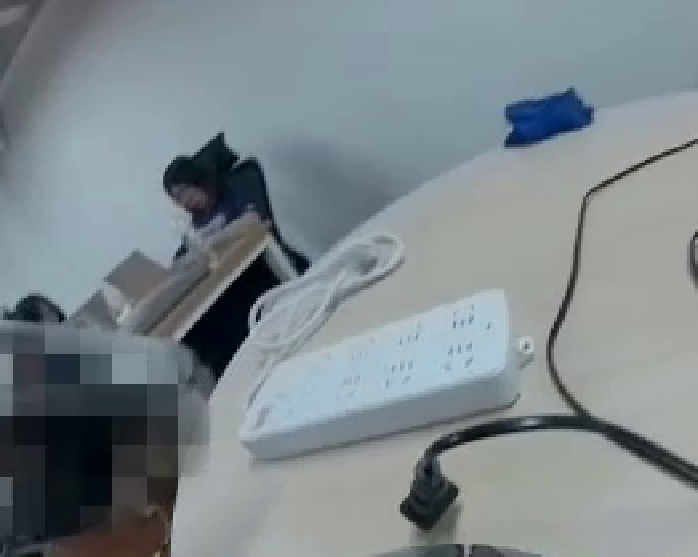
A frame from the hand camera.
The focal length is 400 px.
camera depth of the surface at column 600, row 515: 4.9 inches.
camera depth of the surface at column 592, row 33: 53.5 inches.
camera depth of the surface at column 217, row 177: 71.7 inches.
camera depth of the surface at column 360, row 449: 9.8 inches.
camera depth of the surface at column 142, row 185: 97.2 inches.
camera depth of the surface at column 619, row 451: 5.7 inches.
